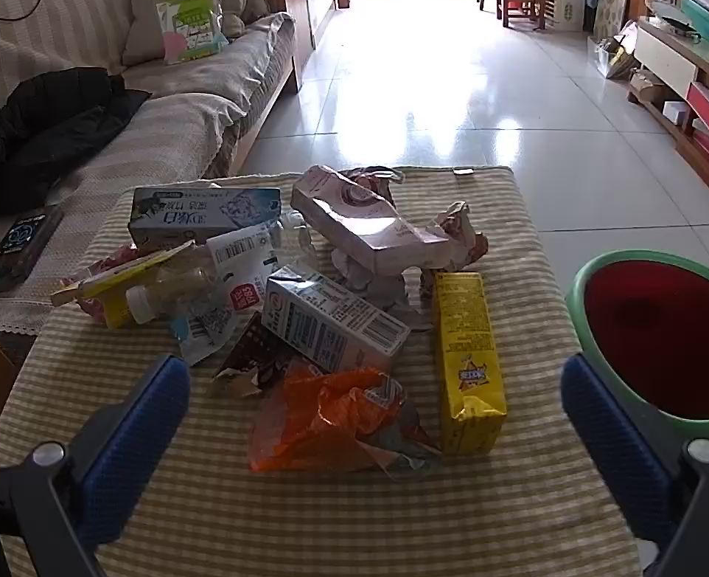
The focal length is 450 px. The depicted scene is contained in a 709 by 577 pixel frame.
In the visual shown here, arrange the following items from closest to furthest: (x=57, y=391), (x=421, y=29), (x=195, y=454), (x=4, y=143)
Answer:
(x=195, y=454) < (x=57, y=391) < (x=4, y=143) < (x=421, y=29)

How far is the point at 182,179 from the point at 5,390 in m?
0.527

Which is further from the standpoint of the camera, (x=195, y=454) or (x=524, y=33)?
(x=524, y=33)

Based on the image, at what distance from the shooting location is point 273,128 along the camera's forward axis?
167.0 cm

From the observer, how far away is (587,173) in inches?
50.40

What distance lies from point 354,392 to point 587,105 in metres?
1.865

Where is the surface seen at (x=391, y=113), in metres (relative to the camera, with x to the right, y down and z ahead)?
(0.143, -0.678, 1.671)

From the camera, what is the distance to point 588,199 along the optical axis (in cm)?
118.7

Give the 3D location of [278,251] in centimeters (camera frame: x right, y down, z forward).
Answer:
(-6.3, -2.9, 36.9)

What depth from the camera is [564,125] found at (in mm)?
1514

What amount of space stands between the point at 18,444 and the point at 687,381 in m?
0.733

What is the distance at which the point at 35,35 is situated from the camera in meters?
0.870

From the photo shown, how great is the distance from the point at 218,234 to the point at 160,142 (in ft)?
1.813

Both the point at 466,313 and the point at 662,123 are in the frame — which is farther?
the point at 662,123

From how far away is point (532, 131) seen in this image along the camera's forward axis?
1490mm

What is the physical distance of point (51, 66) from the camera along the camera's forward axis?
36.72 inches

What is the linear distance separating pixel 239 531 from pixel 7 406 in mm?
273

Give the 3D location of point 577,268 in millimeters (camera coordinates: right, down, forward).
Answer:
(540, -36, 1011)

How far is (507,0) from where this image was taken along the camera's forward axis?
2413mm

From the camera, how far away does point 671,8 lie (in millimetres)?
1222

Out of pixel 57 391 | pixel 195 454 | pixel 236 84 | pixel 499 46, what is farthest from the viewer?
pixel 499 46

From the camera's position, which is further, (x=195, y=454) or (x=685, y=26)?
(x=685, y=26)

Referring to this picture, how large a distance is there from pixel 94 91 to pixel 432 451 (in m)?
1.066
